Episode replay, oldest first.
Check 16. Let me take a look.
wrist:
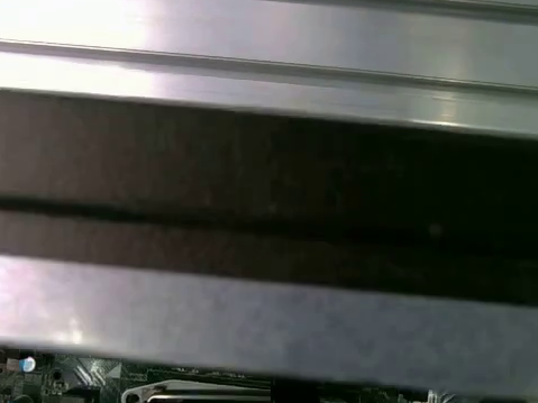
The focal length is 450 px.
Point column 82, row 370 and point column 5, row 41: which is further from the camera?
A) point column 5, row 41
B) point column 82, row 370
A
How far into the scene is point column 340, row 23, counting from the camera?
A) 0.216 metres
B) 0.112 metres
A
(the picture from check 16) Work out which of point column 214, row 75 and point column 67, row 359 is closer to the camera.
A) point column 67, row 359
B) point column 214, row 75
A
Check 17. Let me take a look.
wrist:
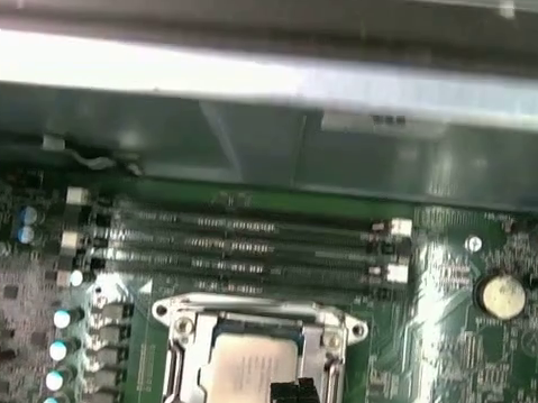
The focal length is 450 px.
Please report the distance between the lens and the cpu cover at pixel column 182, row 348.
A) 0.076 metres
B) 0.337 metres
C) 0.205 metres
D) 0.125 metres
C
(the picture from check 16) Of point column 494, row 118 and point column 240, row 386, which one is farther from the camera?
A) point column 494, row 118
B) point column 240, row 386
A
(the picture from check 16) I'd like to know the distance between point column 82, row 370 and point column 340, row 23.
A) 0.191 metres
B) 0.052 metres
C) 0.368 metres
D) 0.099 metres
A
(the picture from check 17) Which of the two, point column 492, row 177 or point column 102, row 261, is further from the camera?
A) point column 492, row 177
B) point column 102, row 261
B
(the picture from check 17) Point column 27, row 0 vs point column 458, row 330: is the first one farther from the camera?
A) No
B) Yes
A
